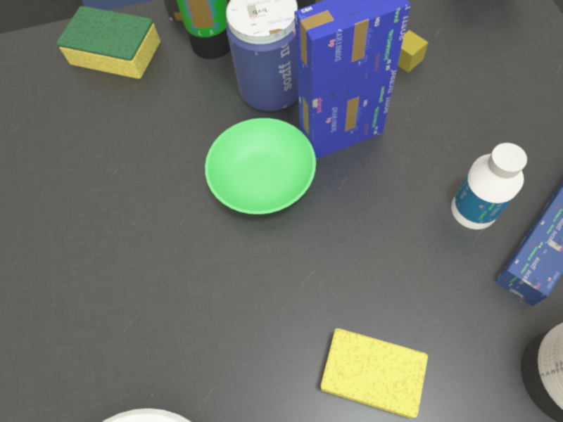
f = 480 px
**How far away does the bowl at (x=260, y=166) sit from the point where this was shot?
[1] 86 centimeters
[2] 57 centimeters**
[2]

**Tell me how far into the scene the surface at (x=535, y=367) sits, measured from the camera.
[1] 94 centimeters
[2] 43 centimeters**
[2]

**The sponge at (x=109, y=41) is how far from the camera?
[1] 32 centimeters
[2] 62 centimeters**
[2]

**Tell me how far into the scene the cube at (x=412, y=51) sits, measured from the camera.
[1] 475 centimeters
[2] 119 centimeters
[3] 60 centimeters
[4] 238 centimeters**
[3]

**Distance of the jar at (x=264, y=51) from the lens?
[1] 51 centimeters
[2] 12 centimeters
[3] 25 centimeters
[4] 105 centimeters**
[1]

